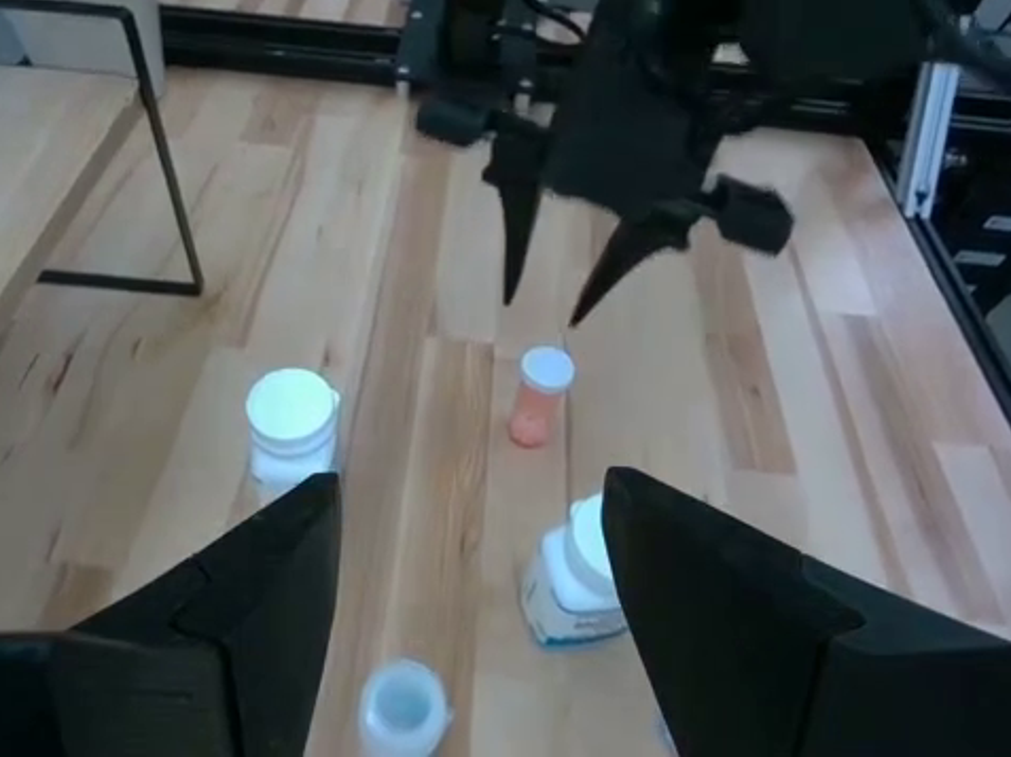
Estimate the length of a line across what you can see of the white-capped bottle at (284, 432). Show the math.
Physical span ≈ 3.7 cm
Endpoints: (248, 435), (335, 429)
Span in pixels = √((335 − 248)² + (435 − 429)²) = 87 px
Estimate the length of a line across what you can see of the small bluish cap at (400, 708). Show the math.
Physical span ≈ 3.2 cm
Endpoints: (361, 708), (448, 708)
Span in pixels = 448 − 361 = 87 px
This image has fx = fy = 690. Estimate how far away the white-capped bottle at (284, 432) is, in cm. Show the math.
Distance = focal length × physical span / span in pixels = 690 × 3.7 / 87 = 29.3 cm
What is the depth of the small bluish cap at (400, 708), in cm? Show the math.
Distance = focal length × physical span / span in pixels = 690 × 3.2 / 87 = 25.4 cm
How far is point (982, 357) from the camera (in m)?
0.449
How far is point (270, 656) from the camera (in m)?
0.070
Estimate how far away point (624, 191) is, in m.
0.274
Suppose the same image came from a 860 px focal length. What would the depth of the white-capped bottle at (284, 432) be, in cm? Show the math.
Distance = focal length × physical span / span in pixels = 860 × 3.7 / 87 = 36.6 cm
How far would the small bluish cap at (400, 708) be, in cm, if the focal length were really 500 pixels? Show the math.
Distance = focal length × physical span / span in pixels = 500 × 3.2 / 87 = 18.4 cm
